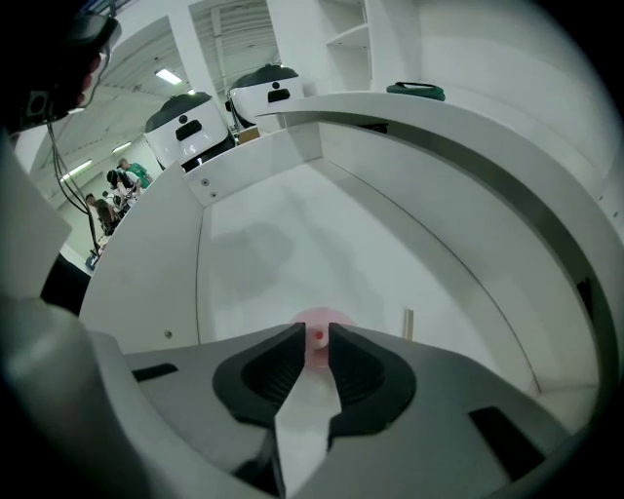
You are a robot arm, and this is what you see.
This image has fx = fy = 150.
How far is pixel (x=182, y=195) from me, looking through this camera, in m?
Roughly 0.196 m.
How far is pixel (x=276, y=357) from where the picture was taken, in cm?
It's roughly 6.6 cm from the lens.
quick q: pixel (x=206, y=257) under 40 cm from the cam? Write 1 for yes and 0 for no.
1
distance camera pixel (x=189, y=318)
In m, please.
Around 0.123 m.
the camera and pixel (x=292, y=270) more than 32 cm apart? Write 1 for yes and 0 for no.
0
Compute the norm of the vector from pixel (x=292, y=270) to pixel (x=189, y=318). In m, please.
About 0.128 m, straight-line.
